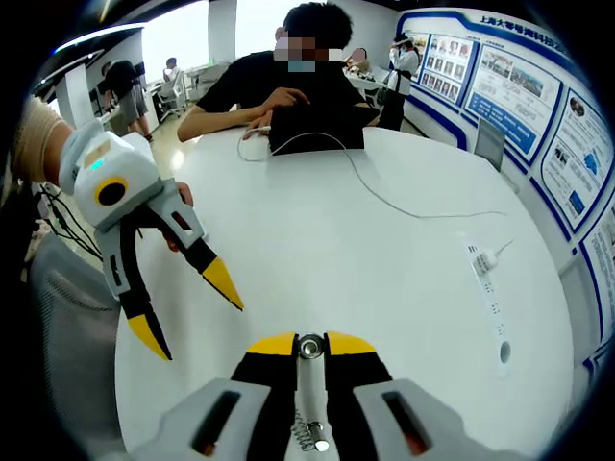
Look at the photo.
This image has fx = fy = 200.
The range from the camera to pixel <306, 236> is 284mm.
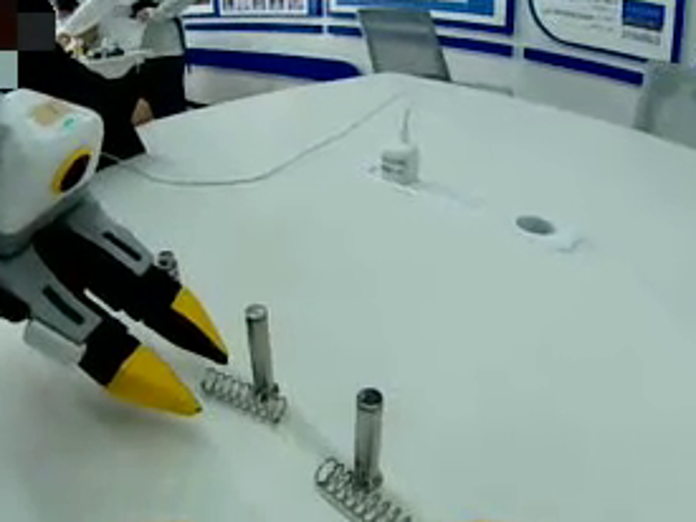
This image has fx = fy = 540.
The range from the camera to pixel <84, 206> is 276mm.
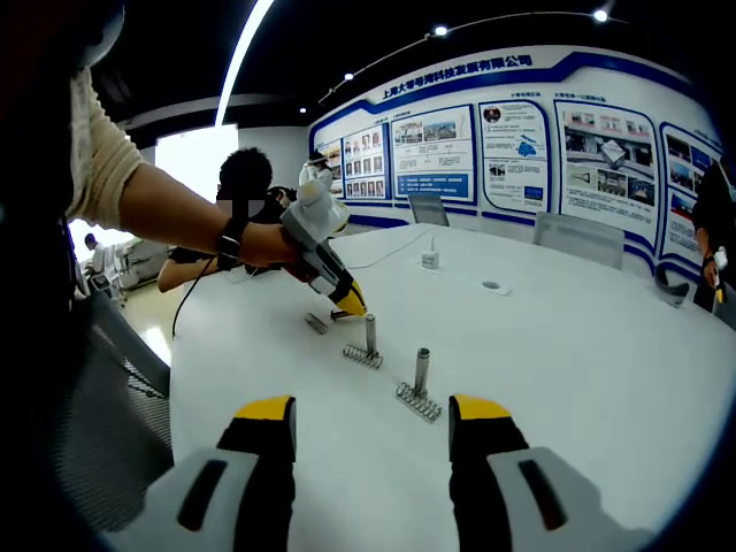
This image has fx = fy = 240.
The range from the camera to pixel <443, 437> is 177mm.
